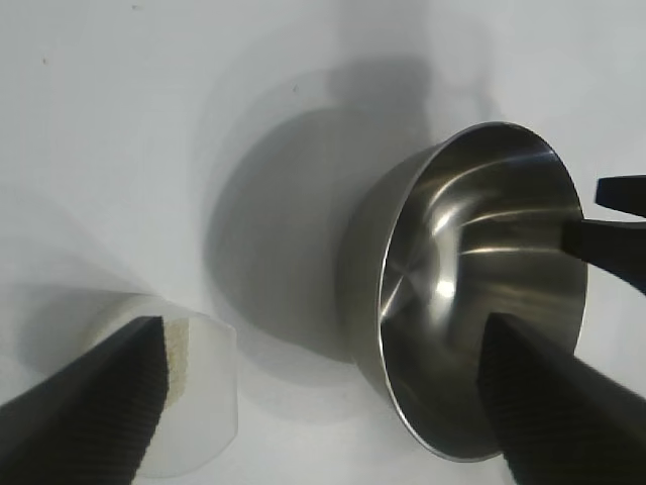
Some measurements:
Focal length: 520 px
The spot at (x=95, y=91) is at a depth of 29 cm.
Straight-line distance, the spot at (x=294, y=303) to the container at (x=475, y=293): 13 cm.
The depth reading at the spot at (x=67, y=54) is 28 cm.
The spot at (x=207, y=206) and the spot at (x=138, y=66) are 9 cm apart.
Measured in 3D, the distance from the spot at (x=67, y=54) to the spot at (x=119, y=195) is 8 cm.
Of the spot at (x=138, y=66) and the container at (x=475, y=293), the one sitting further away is the container at (x=475, y=293).
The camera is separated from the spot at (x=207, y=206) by 33 cm.
